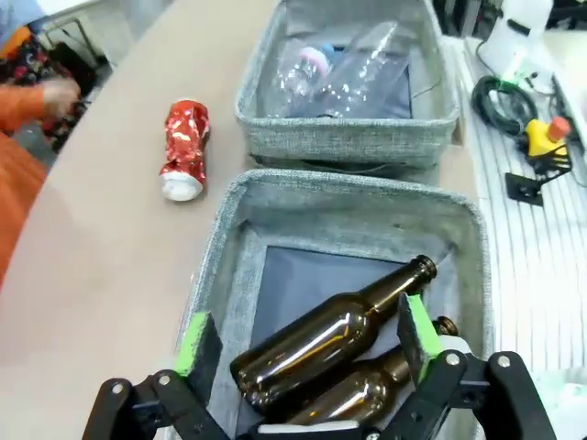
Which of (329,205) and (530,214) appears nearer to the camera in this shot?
(329,205)

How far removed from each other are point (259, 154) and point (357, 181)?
12.9 cm

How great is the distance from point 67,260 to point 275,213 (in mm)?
265

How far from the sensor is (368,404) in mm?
214

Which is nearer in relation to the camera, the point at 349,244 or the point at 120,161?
the point at 349,244

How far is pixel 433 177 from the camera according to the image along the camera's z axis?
1.203 feet

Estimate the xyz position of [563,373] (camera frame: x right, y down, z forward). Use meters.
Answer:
(0.414, 0.228, 0.349)

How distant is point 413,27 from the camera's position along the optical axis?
42.3cm

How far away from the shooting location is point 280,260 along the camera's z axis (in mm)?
324

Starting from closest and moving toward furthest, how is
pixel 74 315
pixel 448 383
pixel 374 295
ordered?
pixel 448 383, pixel 374 295, pixel 74 315

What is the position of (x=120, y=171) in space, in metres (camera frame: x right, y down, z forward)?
(-0.229, -0.070, 0.394)

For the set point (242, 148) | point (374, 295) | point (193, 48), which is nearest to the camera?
point (374, 295)

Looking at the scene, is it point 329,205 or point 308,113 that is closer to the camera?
point 329,205

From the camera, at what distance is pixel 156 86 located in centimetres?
47.3

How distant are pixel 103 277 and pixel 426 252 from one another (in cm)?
34.7

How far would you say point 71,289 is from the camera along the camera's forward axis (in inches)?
12.60

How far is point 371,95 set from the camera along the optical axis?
423 mm

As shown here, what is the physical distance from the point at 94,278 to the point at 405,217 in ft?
1.113

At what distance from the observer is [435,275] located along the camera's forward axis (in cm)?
28.4

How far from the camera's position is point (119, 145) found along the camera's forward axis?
0.417 metres

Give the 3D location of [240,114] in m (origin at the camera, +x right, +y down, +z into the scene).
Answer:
(-0.052, -0.108, 0.308)

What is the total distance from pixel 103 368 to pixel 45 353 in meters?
0.089

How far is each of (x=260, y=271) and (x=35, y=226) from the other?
33.4 centimetres
